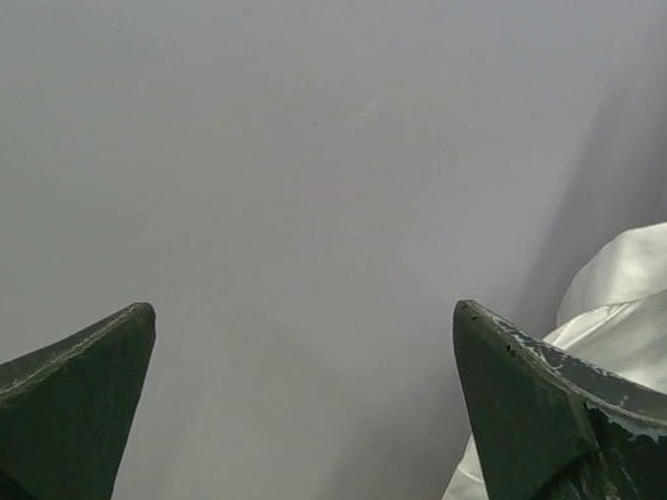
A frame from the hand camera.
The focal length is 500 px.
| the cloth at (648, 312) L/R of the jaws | right |
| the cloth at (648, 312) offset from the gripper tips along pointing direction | 8.9 cm |
